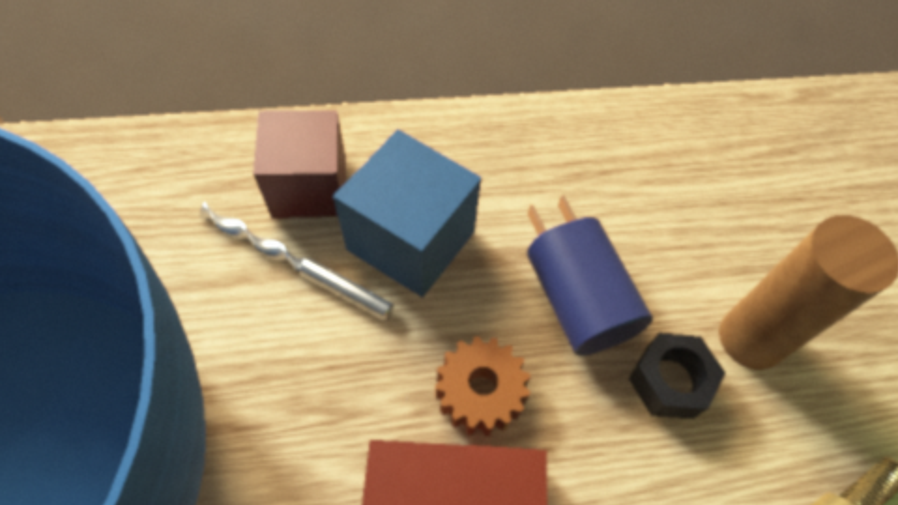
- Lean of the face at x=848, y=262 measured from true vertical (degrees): 90°
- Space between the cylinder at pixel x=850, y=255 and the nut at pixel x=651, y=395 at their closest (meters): 0.013 m
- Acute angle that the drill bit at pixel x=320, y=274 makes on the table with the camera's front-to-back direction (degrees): 63°
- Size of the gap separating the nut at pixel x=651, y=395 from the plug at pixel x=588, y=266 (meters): 0.004 m
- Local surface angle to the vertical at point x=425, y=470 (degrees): 90°
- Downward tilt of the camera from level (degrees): 60°
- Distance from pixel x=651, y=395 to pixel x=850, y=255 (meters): 0.073 m
